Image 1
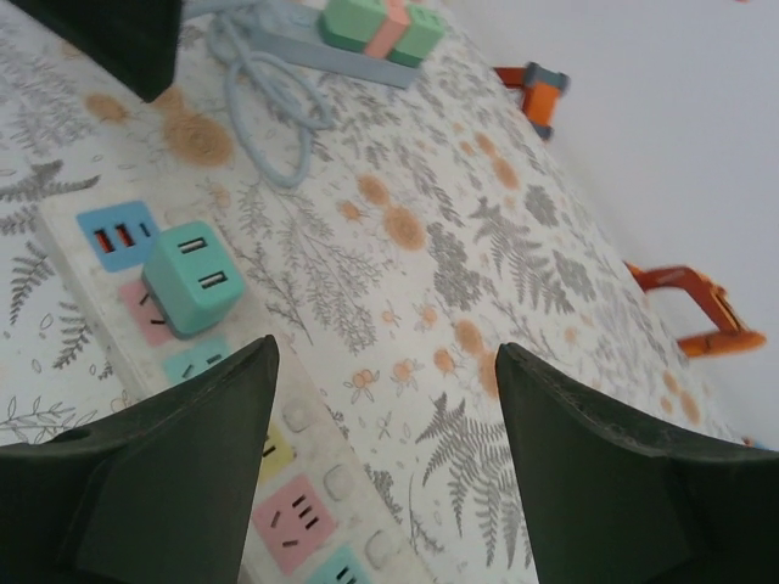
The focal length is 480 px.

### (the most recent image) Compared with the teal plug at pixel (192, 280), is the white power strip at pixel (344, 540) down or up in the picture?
down

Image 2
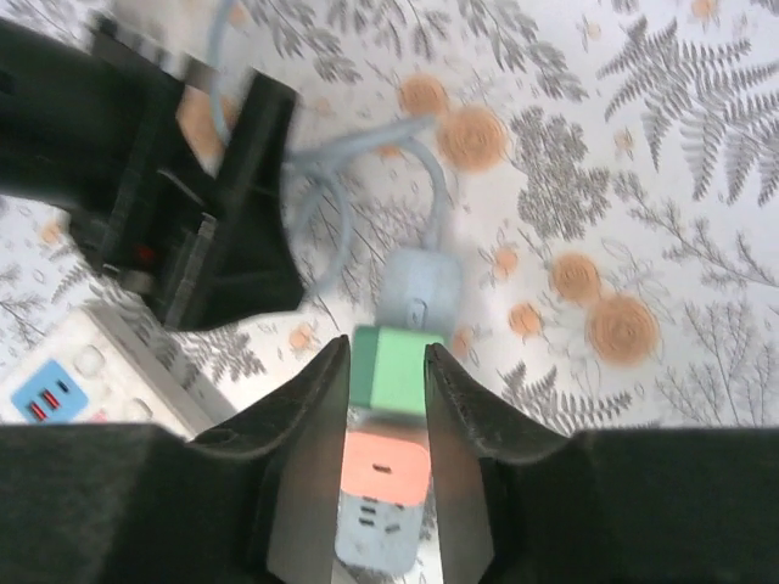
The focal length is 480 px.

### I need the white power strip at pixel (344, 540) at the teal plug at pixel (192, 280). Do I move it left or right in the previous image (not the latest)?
left

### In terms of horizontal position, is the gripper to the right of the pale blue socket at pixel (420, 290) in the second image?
no

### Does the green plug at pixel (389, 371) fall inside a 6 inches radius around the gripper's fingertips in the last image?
yes

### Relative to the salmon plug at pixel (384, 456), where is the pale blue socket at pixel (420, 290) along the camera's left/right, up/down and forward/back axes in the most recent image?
right: 0.8 inches, up: 2.9 inches and forward: 2.1 inches

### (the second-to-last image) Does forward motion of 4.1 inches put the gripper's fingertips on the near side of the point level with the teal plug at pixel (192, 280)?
no

